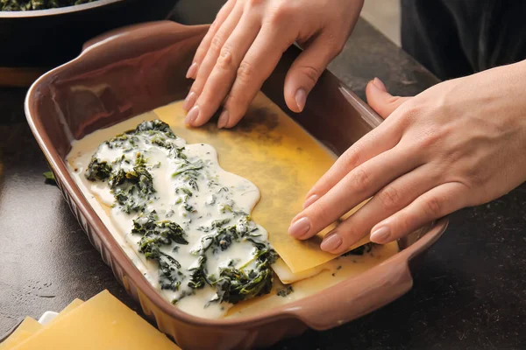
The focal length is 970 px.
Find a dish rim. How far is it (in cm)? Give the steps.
Pixel: (136, 273)
Opposite edges: (27, 119), (381, 304)
Size in the image = √((381 − 27)² + (304 − 119)²) = 399 px
Real size ≈ 26.5 cm
Depth = focal length × real size / size in the image = 970 × 26.5 / 399 = 64.4 cm
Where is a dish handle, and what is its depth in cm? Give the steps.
Pixel: (366, 289)
Opposite edges: (306, 324), (446, 226)
Size in the image = √((446 − 306)² + (324 − 226)²) = 171 px
Real size ≈ 10.9 cm
Depth = focal length × real size / size in the image = 970 × 10.9 / 171 = 61.8 cm
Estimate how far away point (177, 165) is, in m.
0.770
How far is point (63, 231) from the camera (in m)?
0.765
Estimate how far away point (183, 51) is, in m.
0.862
